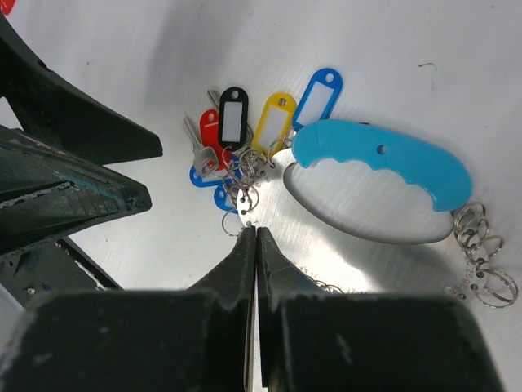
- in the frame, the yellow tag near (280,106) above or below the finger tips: Above
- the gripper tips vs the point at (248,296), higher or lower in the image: Higher
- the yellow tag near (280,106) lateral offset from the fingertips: Right by 1.6 cm
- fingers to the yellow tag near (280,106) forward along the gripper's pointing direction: 11.3 cm
